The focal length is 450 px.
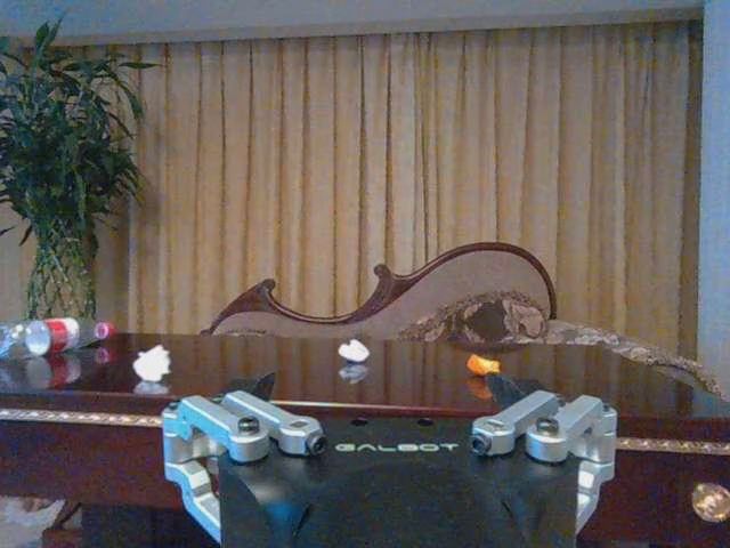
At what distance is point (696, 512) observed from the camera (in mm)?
506

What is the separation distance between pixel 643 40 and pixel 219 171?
2599 mm

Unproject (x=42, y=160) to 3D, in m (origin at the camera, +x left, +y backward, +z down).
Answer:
(1.459, -2.028, -0.536)

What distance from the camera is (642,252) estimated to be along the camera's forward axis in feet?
8.350

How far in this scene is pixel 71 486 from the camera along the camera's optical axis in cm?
58.8

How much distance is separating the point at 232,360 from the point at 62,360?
11.28 inches

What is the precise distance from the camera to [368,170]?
264.4 centimetres

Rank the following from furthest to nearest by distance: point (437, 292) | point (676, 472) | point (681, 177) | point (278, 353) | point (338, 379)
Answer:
point (681, 177) → point (437, 292) → point (278, 353) → point (338, 379) → point (676, 472)

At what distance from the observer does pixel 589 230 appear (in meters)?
2.565

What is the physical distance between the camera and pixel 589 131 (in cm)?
255.6

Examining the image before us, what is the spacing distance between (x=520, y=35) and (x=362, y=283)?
1.726 meters

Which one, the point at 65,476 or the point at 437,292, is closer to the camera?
the point at 65,476

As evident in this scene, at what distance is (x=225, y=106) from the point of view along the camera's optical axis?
2.749m

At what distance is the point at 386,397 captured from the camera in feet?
1.871

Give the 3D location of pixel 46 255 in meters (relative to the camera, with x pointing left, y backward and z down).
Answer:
(1.508, -2.120, -0.106)

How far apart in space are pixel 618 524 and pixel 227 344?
0.701 metres

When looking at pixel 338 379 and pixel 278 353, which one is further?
pixel 278 353

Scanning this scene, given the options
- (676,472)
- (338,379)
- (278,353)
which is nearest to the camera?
(676,472)

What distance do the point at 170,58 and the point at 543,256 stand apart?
2.580m

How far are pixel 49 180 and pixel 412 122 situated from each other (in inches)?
74.27

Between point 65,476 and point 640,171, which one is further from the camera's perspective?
point 640,171

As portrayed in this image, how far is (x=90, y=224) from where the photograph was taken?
226.8 centimetres

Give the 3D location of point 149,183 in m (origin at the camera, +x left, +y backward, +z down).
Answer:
(1.330, -2.803, -0.594)
